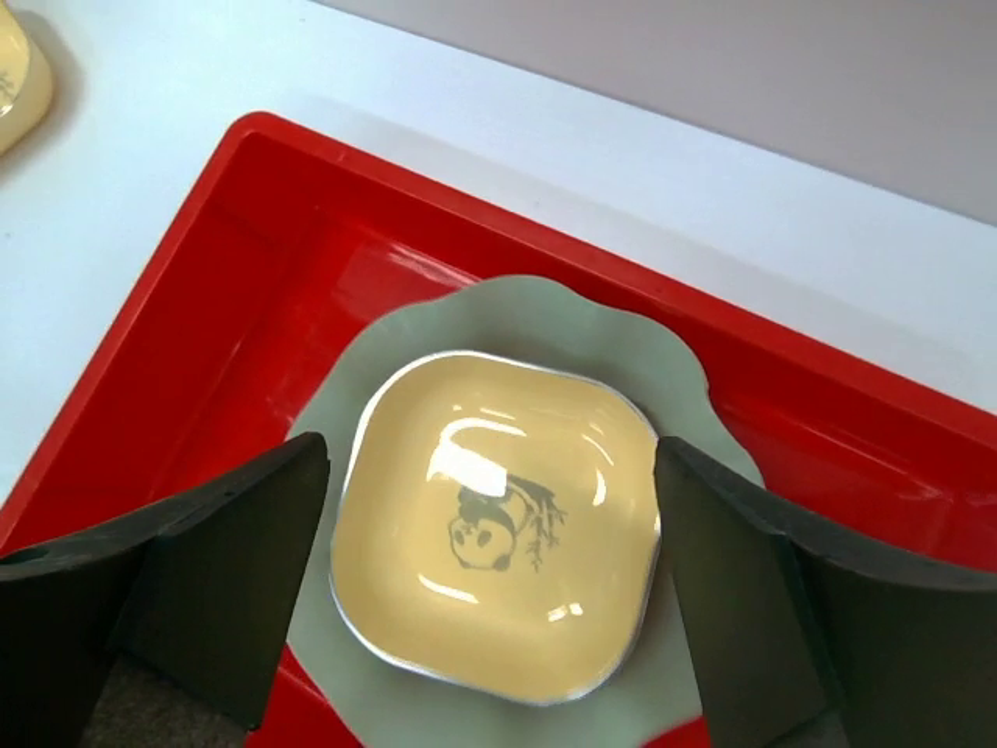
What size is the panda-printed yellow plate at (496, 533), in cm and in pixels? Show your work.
True size ≈ 14.3 cm
Edge pixels: (460, 684), (537, 369)
Apparent size = √((537 − 460)² + (684 − 369)²) = 324 px
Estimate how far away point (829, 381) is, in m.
0.25
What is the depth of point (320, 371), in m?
0.37
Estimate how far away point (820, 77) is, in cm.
28.4
